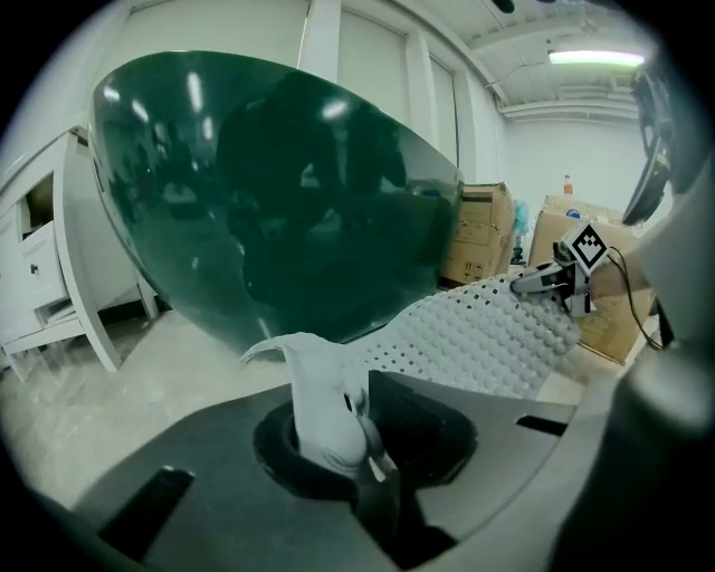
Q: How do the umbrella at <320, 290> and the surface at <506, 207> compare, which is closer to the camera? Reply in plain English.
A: The camera can't see the umbrella from here.
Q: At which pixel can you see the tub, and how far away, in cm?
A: <279, 200>, 22 centimetres
